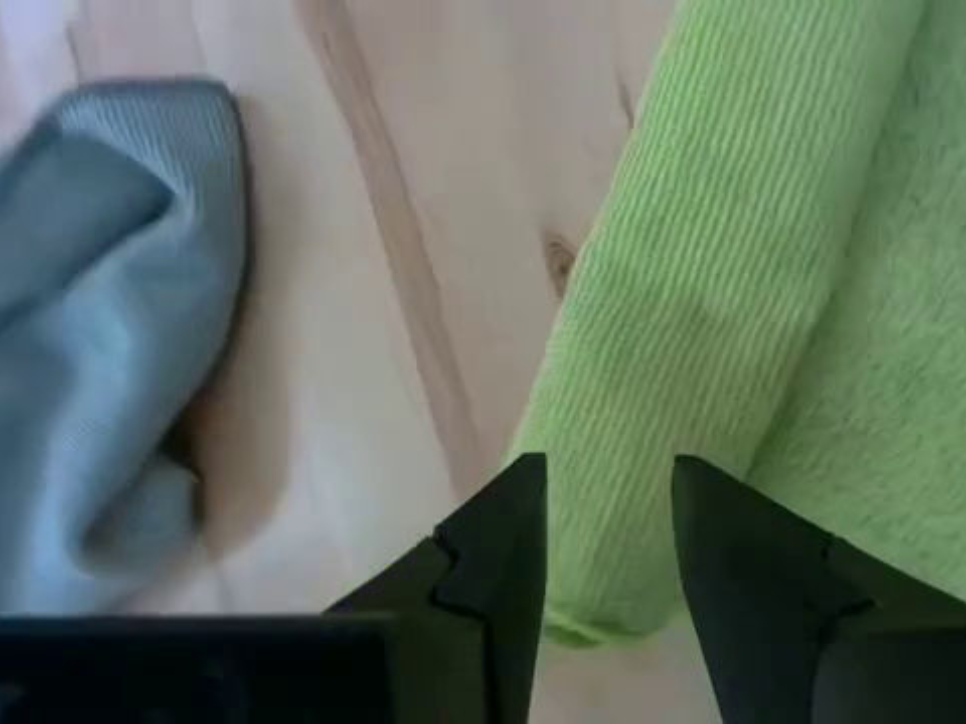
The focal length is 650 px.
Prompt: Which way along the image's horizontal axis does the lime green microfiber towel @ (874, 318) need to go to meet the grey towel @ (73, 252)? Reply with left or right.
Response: Left.

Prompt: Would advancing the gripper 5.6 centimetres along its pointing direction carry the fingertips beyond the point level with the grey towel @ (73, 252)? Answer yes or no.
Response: No.

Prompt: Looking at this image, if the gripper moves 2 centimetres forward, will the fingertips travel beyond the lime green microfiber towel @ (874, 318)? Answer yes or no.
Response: No.

